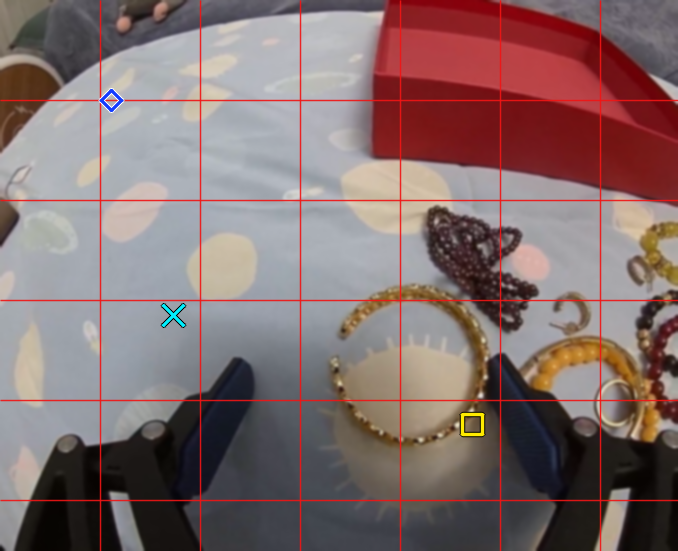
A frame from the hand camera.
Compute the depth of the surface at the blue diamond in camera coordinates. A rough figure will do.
270 millimeters
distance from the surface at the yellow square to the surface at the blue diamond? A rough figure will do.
413 millimeters
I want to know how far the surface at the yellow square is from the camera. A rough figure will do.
105 millimeters
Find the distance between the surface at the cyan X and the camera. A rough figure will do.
135 millimeters
